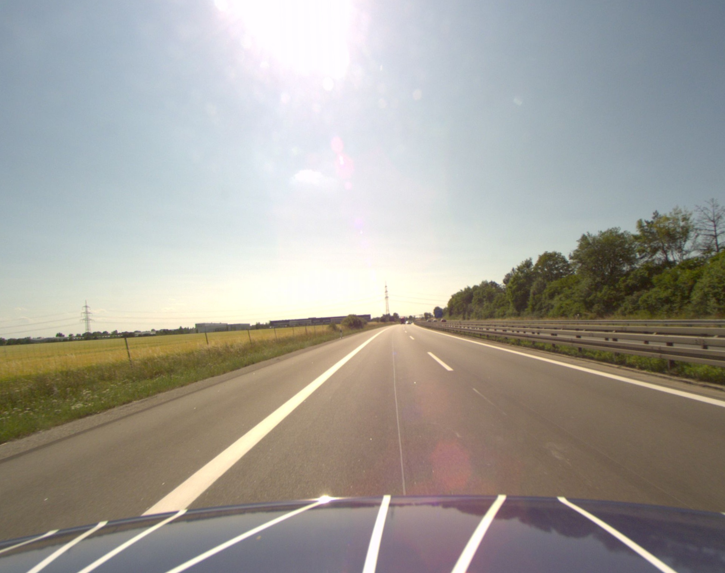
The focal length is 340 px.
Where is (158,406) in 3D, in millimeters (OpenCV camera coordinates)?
(-4416, 2638, 7520)

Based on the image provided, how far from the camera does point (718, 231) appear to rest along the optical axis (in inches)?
1215

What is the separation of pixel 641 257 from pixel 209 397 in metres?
47.8

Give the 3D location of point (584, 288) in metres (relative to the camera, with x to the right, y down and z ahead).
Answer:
(29.18, 0.40, 42.78)

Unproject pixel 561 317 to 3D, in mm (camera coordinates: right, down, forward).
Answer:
(29295, 4558, 47569)

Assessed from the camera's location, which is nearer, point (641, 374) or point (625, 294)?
point (641, 374)

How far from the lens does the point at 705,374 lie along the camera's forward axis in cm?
657

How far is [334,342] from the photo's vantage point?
27.9 m

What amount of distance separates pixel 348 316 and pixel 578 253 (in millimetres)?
41845

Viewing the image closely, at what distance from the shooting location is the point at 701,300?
24927 mm

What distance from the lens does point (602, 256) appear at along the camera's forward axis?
4037 centimetres

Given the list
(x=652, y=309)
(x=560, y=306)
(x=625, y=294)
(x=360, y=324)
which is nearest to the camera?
(x=652, y=309)

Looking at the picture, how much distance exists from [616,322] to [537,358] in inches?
855

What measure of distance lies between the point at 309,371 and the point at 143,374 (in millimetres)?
5527

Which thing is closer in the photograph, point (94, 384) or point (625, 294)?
point (94, 384)

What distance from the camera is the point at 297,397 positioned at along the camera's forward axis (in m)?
7.60

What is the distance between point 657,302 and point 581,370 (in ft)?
95.1

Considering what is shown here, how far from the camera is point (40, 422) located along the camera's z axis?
23.9ft

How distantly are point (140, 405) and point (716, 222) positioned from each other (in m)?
45.3

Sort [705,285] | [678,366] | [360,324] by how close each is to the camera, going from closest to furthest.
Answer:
1. [678,366]
2. [705,285]
3. [360,324]

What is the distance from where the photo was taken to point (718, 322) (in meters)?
18.9

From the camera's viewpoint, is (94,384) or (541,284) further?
(541,284)

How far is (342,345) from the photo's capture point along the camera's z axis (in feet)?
76.1
